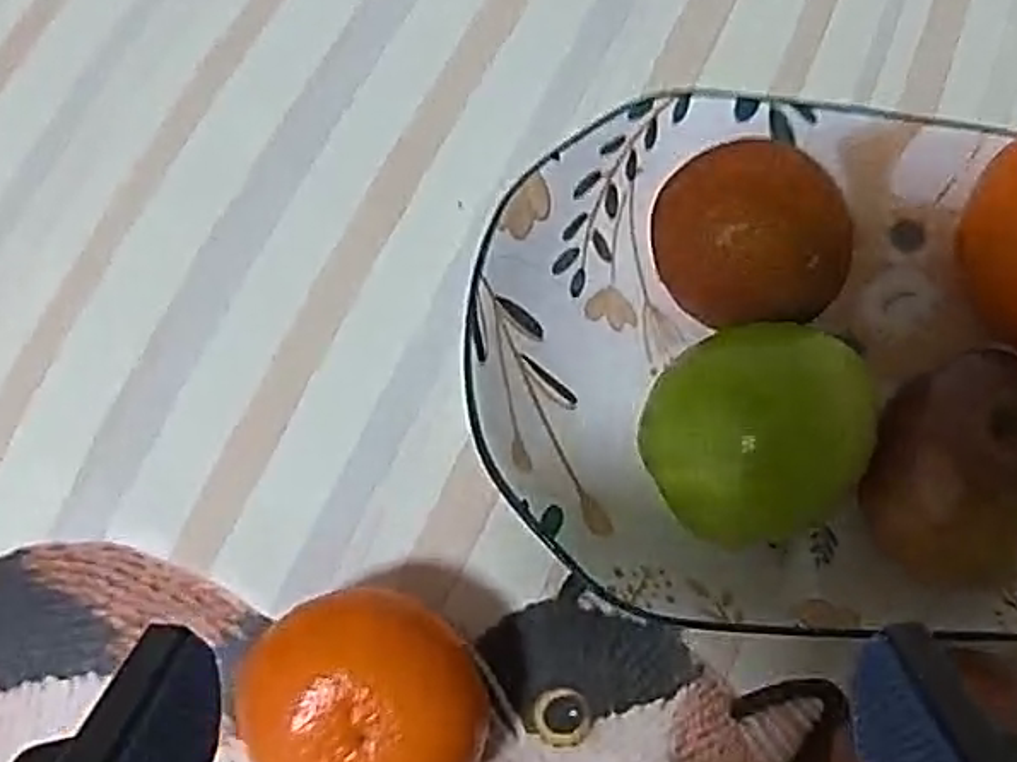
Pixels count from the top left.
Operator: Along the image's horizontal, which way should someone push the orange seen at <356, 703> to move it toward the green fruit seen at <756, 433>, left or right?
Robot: Right
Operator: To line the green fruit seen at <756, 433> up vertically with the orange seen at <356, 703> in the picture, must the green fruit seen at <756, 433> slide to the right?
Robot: No
